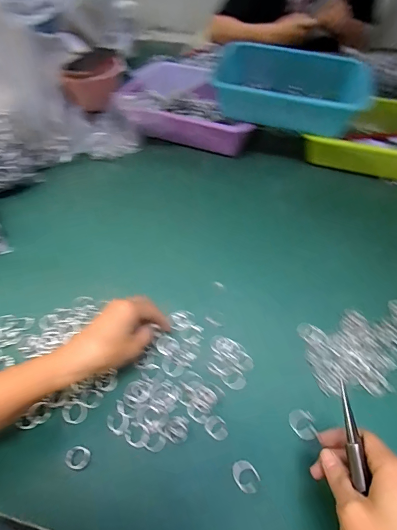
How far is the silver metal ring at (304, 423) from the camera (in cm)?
34.3
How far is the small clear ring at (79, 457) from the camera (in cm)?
33.1
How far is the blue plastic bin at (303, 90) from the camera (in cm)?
60.0
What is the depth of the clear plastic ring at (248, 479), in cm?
31.3
